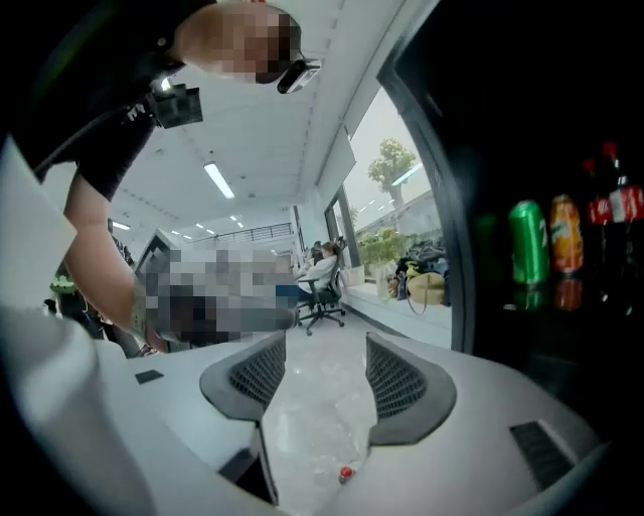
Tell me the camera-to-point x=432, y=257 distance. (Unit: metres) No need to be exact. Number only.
0.8
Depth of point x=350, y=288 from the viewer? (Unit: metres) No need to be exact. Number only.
2.0
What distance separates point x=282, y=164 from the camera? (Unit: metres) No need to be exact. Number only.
2.7
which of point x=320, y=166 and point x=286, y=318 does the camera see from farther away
point x=320, y=166
